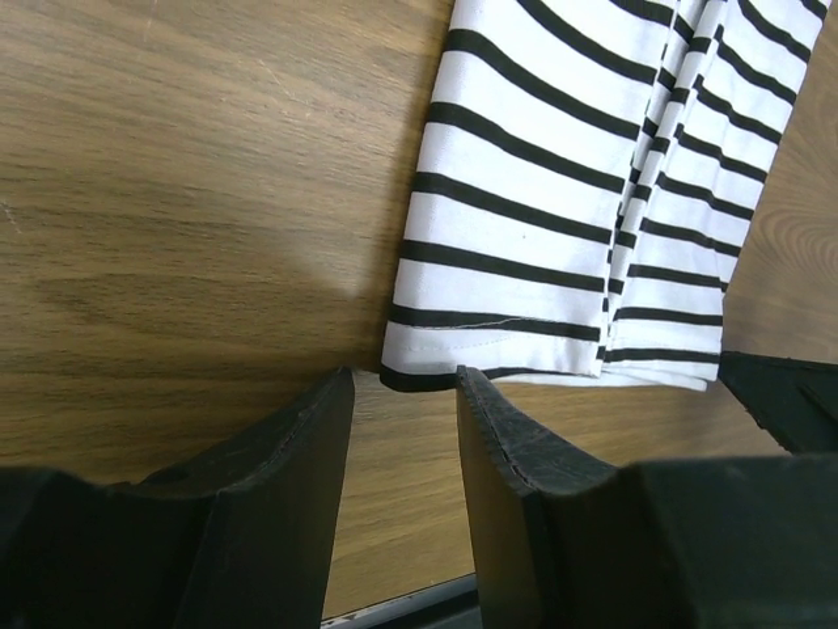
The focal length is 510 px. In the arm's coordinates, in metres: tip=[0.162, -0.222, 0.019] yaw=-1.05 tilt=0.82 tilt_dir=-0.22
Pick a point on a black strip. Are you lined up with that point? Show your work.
Black strip: at (469, 42)
Where the gripper would land if lowered straight down: (402, 377)
Offset right in the picture ≈ 0.023 m
Offset up in the picture ≈ 0.090 m
Picture right, in the arm's axes = (cos(yaw), sin(yaw)) = (cos(-1.05), sin(-1.05)) = (0.498, -0.867)
Picture up, in the arm's axes = (-sin(yaw), cos(yaw)) = (0.867, 0.498)
Move = offset right × picture right + offset up × picture up = 0.023 × (0.498, -0.867) + 0.090 × (0.867, 0.498) = (0.089, 0.025) m
New position = tip + move = (0.162, -0.222) + (0.089, 0.025) = (0.251, -0.197) m
Distance to move = √(0.089² + 0.025²) = 0.092 m
Lined up (within 0.02 m)? 0.092 ≥ 0.02, so no
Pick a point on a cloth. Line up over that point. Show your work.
Cloth: at (604, 134)
Where the gripper would land if lowered straight down: (402, 377)
Offset right in the picture ≈ 0.084 m
Offset up in the picture ≈ 0.068 m
Picture right, in the arm's axes = (cos(yaw), sin(yaw)) = (cos(-1.05), sin(-1.05)) = (0.498, -0.867)
Picture up, in the arm's axes = (-sin(yaw), cos(yaw)) = (0.867, 0.498)
Move = offset right × picture right + offset up × picture up = 0.084 × (0.498, -0.867) + 0.068 × (0.867, 0.498) = (0.101, -0.039) m
New position = tip + move = (0.162, -0.222) + (0.101, -0.039) = (0.263, -0.261) m
Distance to move = √(0.101² + (-0.039)²) = 0.108 m
Lined up to begin with (within 0.02 m)? 0.108 ≥ 0.02, so no
